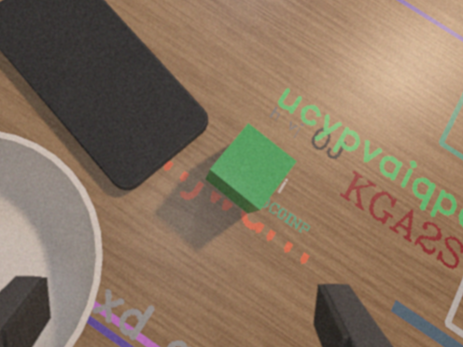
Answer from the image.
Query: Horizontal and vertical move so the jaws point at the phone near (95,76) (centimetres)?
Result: Left: 6.2 cm / up: 7.4 cm
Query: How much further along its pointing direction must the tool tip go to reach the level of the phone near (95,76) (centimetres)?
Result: Approximately 11.5 cm
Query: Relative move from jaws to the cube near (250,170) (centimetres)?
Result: Right: 3.1 cm / up: 2.6 cm / forward: 7.1 cm
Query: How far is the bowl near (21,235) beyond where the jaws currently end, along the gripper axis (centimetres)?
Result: Approximately 7.1 cm
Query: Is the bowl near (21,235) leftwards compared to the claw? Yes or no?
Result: Yes
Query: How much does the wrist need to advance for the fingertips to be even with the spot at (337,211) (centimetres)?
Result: Approximately 9.8 cm
